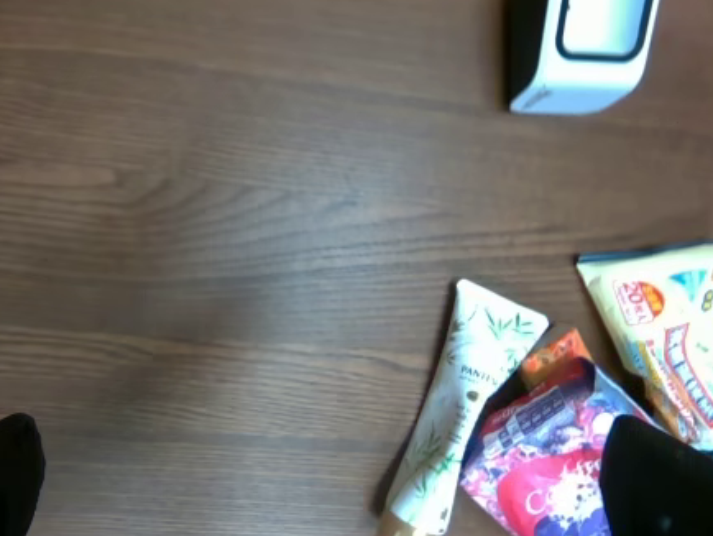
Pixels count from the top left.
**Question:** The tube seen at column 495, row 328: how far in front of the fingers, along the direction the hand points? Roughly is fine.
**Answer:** Approximately 0.28 metres.

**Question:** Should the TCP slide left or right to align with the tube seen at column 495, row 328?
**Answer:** Right.

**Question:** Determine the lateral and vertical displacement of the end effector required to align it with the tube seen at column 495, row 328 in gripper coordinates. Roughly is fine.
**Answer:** 0.14 metres right / 0.16 metres down.

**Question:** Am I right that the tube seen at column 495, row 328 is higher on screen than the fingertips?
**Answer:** Yes.

